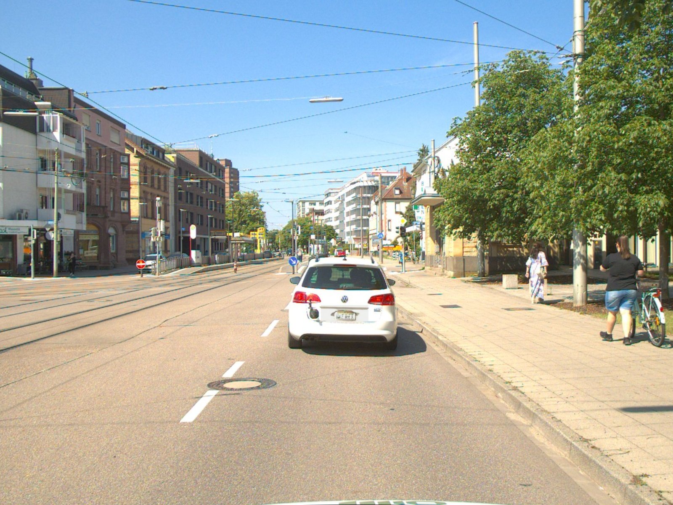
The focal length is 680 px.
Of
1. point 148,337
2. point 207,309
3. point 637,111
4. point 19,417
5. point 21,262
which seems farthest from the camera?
point 21,262

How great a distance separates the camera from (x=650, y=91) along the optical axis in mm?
15965

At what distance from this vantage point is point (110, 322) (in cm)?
1625

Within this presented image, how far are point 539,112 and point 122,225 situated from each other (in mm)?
54866

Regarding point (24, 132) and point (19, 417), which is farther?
point (24, 132)

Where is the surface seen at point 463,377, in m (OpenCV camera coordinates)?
(1.59, 1.49, 8.48)

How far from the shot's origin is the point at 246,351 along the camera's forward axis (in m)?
10.6

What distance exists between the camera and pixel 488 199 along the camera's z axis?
89.8 feet

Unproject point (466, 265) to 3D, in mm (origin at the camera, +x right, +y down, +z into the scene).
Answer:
(6904, 655, 35775)

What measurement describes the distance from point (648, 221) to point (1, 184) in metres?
42.9

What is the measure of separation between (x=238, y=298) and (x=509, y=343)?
46.9 feet

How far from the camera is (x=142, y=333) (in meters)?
13.9

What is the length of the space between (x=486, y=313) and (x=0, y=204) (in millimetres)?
41291

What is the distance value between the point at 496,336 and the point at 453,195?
710 inches

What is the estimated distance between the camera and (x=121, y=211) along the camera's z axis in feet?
237

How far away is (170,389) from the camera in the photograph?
776 cm

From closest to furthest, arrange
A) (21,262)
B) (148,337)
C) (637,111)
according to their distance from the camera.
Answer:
1. (148,337)
2. (637,111)
3. (21,262)

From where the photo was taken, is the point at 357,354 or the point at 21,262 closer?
the point at 357,354

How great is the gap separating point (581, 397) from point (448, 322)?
7.89 metres

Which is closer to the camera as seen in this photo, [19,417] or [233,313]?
[19,417]

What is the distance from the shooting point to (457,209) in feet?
94.2

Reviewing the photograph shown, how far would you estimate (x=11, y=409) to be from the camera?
6.97 meters

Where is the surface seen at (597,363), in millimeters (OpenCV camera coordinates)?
(3290, 1329, 8466)
